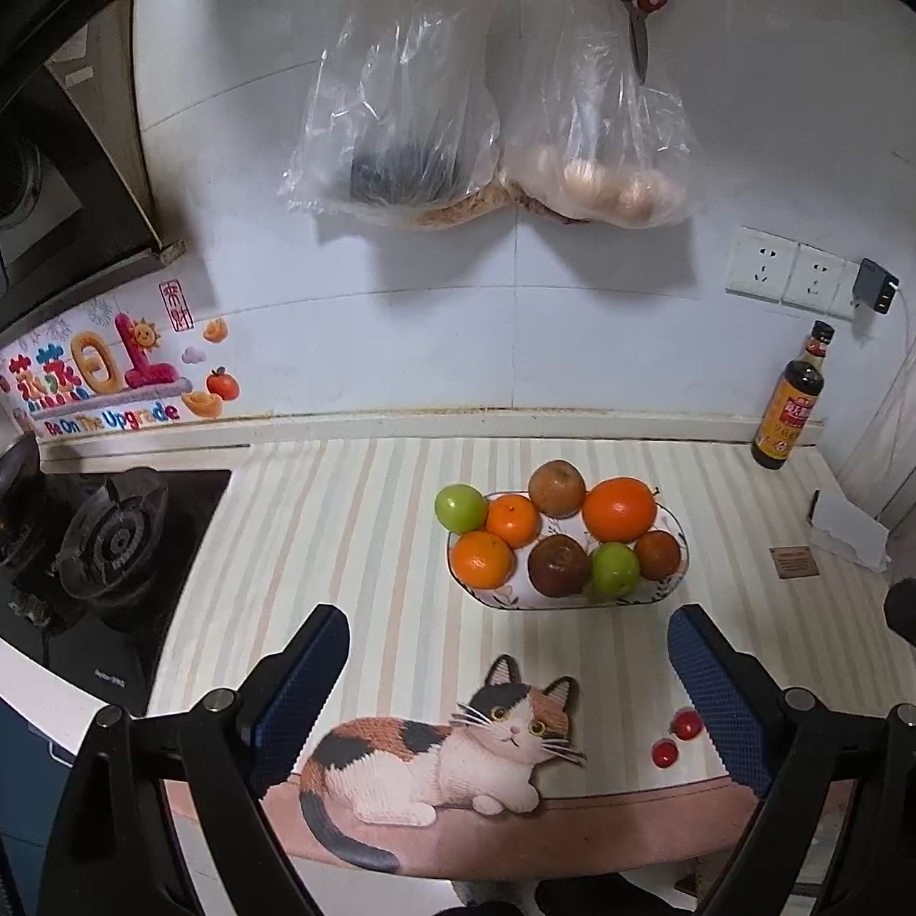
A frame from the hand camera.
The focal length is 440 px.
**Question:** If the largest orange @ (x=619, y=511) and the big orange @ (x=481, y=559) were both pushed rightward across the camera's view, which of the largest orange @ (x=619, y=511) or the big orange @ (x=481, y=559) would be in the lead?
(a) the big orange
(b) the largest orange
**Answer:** b

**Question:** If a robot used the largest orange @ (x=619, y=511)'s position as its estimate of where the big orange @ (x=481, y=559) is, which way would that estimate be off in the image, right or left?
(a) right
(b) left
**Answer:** a

